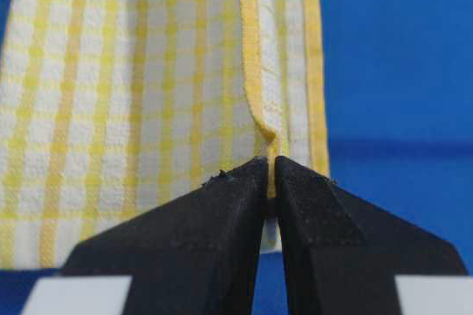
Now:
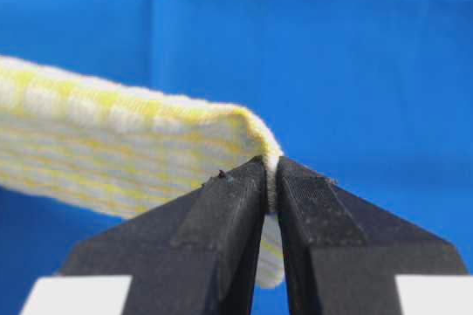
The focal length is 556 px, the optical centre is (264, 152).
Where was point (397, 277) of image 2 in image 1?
on the gripper
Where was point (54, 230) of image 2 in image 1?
out of view
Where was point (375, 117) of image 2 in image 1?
out of view
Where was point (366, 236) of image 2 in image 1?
on the gripper
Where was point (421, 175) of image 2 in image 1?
out of view
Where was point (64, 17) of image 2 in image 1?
out of view
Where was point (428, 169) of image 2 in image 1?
out of view
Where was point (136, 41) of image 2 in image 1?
out of view
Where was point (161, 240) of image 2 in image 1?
on the gripper
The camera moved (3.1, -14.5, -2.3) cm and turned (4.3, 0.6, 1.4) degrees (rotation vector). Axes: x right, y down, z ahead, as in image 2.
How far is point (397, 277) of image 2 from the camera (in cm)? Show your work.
Same point in image 1: it moves with the camera, so can't triangulate
Depth by eye: about 7.5 cm
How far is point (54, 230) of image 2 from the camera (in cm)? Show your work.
Same point in image 1: out of view, so can't triangulate
Depth by eye: about 28.2 cm
